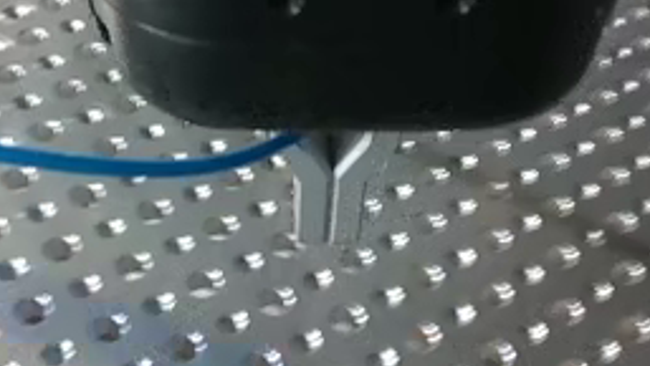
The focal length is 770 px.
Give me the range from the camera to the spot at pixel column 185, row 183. 230 millimetres
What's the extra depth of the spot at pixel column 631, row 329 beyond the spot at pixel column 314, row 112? 137 millimetres
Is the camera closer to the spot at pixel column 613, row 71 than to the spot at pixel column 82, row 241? no
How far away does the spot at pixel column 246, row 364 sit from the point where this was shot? 196 millimetres
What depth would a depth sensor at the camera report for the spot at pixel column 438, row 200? 244 millimetres
